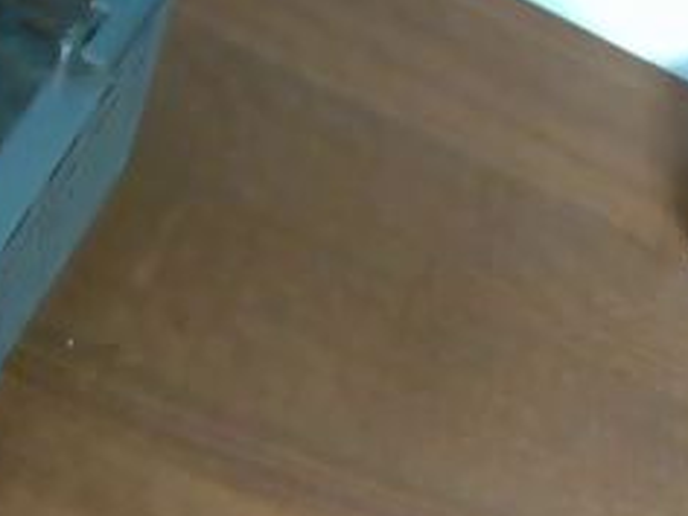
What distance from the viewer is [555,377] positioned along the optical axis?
61.6 cm

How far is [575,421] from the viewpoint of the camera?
1.990 ft

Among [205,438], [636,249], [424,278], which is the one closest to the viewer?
[205,438]

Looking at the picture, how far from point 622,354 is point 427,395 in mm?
146

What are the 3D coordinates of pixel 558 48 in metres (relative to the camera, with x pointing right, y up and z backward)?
(0.163, 0.157, -0.729)

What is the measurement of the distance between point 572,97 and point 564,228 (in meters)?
0.110

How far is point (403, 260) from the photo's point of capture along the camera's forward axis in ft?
2.049

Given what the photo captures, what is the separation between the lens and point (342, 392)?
22.76 inches

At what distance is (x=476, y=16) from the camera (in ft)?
2.368

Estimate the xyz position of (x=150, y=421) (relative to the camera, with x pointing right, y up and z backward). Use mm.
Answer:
(-111, -95, -544)

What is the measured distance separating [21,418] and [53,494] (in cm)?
4.7

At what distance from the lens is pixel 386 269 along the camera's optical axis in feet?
2.032

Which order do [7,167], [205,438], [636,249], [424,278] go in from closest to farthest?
[7,167], [205,438], [424,278], [636,249]

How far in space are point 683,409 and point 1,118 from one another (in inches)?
18.66

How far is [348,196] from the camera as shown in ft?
2.081

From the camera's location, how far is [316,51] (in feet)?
2.216

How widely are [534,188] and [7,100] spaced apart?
0.350 meters

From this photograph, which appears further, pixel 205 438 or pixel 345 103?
pixel 345 103

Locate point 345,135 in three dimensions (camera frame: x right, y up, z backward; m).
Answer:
(0.002, 0.081, -0.653)

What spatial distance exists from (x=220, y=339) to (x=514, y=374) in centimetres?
19.1

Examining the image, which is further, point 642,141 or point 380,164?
point 642,141

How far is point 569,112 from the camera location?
70.7 centimetres
